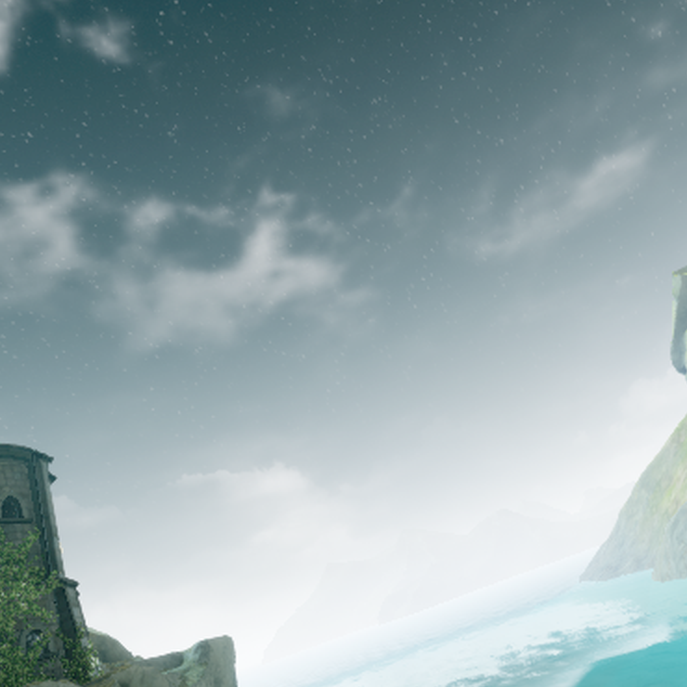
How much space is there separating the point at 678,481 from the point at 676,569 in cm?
2061

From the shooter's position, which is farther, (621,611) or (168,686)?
(621,611)

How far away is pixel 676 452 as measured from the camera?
186 feet

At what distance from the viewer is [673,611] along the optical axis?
32991mm

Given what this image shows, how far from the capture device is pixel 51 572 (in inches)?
879

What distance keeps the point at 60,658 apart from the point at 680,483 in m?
50.8

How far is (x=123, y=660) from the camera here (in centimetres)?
2641

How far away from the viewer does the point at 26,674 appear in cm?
1888

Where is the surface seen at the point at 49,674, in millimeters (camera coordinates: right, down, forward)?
(-10664, 12074, 20158)

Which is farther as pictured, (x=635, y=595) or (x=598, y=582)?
(x=598, y=582)

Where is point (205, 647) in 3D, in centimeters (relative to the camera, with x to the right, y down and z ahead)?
(-629, 1386, 2549)

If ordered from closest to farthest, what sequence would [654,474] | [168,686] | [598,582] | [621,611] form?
[168,686] → [621,611] → [598,582] → [654,474]

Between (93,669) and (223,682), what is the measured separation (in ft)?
19.8

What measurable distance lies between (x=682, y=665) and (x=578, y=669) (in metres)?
12.1

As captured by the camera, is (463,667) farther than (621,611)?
Yes

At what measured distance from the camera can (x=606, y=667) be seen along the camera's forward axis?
3700cm

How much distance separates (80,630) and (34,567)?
3.06m

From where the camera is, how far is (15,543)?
2208cm

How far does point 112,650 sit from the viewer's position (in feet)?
86.7

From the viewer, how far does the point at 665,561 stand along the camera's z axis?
35840 mm

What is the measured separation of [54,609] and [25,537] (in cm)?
307

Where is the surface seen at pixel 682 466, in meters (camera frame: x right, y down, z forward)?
(30.73, 11.61, 53.77)

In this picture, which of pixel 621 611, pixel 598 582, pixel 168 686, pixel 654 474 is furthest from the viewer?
pixel 654 474
